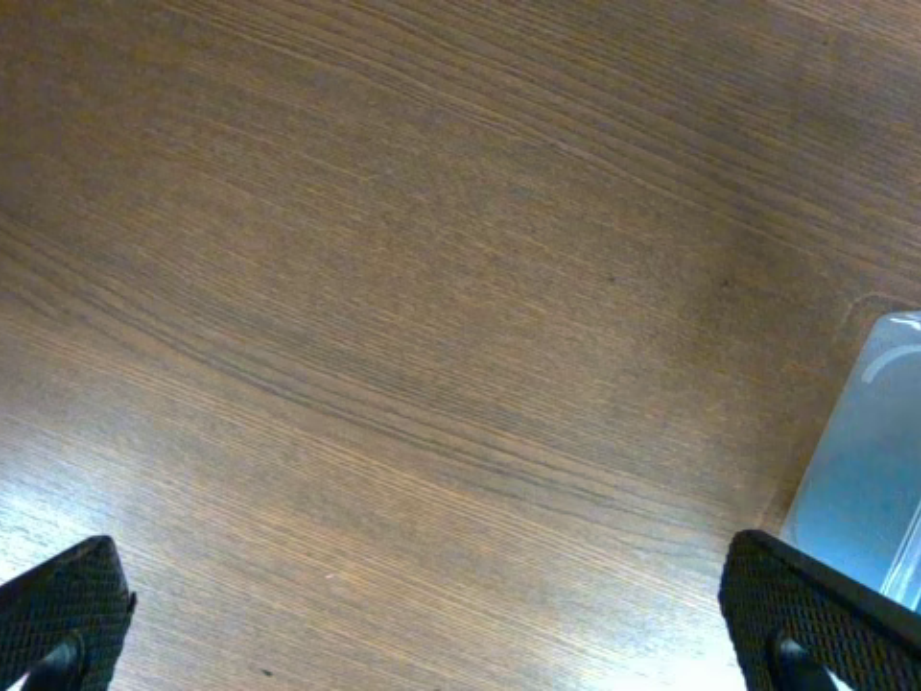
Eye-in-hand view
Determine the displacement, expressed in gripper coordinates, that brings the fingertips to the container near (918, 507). Right by 16.5 centimeters / down by 6.8 centimeters / forward by 9.2 centimeters.
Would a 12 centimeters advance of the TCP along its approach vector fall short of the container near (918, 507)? No.
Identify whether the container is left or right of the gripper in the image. Right.
